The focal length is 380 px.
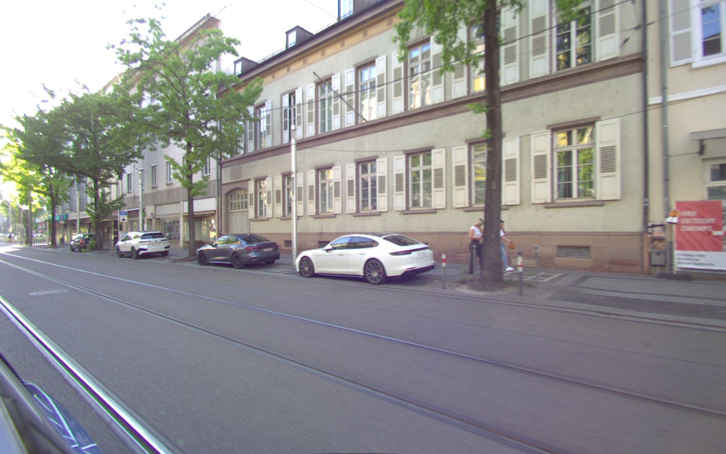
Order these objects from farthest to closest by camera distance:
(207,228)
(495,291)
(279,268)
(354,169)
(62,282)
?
1. (207,228)
2. (354,169)
3. (279,268)
4. (62,282)
5. (495,291)

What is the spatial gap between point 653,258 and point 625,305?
4670 mm

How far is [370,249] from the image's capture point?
10756 millimetres

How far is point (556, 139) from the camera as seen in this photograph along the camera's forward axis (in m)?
12.5

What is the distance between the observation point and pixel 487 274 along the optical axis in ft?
37.9

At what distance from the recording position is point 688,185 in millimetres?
10149

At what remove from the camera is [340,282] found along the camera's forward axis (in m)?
11.4

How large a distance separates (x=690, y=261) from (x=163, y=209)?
34.8 meters

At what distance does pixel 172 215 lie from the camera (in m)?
32.1

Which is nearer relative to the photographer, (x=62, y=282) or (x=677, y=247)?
(x=677, y=247)

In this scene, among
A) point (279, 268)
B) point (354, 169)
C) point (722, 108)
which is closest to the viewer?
point (722, 108)

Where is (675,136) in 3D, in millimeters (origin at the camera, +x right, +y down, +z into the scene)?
(8713, -2379, 10330)

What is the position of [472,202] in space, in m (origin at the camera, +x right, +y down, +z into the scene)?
(4.37, -0.84, 14.35)

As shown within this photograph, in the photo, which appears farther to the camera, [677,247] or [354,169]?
[354,169]

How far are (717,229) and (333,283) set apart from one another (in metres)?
10.0

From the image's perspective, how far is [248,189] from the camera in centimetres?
2415

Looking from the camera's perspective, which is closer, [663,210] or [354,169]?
[663,210]

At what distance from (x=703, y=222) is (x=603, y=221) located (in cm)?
227

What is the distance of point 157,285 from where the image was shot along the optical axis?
11.0 meters

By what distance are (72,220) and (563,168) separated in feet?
178

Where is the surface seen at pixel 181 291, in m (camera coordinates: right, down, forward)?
(-4.62, 1.67, 9.94)

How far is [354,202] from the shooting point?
18.1 meters

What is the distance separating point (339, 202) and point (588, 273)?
11091mm
